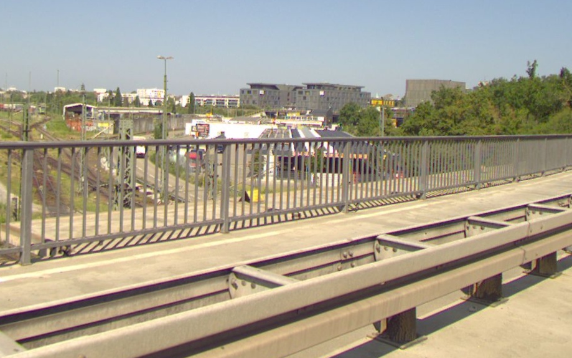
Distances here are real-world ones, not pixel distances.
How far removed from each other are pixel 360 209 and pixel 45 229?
1637 inches

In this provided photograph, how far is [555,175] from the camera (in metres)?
15.9

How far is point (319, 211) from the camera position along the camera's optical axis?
8.37m

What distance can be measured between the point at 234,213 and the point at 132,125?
1547 centimetres

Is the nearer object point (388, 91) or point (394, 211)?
point (394, 211)

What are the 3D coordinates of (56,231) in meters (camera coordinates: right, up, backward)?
(-17.22, -3.86, -45.08)

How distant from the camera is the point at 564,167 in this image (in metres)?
19.1

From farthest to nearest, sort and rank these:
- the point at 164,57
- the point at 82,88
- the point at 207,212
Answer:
the point at 82,88
the point at 164,57
the point at 207,212

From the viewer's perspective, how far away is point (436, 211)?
917cm

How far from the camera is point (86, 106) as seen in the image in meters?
61.5

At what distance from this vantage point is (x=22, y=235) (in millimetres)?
40592

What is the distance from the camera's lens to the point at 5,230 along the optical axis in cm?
4334

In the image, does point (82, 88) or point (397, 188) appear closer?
point (397, 188)

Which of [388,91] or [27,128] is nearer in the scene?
[388,91]

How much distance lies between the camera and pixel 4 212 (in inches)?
1802

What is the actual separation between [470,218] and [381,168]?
51.7 inches

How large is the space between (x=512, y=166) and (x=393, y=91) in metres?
21.2

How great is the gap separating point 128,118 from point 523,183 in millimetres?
14092

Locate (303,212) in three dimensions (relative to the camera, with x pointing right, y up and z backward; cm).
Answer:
(20, -40, -815)

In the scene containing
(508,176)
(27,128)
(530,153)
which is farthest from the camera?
(27,128)

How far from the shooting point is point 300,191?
10348 mm

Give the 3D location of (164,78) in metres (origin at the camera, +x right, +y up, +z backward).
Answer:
(-7.68, 6.05, -38.10)

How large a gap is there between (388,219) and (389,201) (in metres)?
1.73
